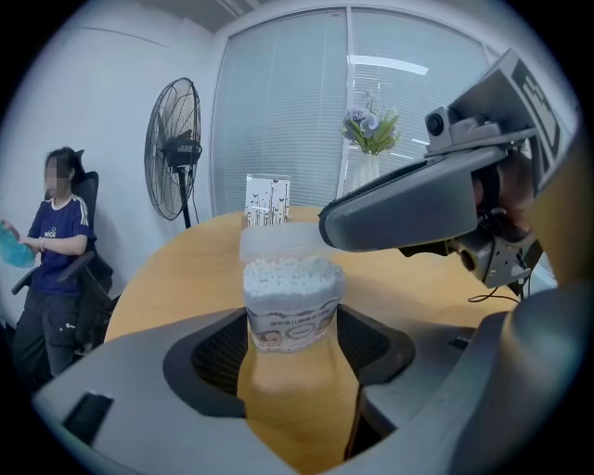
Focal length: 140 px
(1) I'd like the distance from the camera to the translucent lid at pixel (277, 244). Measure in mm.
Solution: 101 millimeters.
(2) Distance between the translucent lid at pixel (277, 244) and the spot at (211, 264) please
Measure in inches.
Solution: 6.7 inches.
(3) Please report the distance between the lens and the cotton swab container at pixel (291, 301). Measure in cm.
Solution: 7.6 centimeters.
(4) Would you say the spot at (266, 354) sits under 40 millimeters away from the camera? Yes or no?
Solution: No.
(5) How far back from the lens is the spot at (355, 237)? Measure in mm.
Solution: 66 millimeters.
